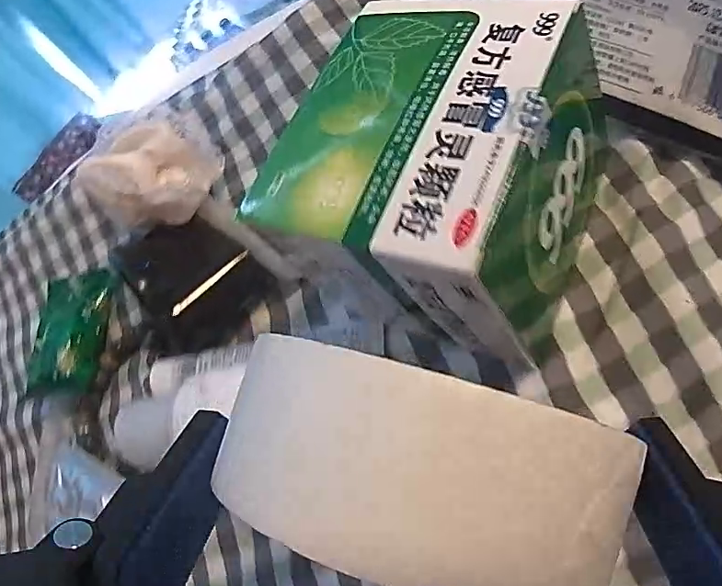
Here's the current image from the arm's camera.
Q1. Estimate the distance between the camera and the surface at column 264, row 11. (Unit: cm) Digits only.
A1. 130.3

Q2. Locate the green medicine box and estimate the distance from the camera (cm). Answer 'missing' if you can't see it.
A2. column 431, row 164, 13.3 centimeters

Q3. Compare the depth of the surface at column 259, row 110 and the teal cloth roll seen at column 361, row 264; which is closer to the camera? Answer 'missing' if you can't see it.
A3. missing

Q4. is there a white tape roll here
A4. Yes

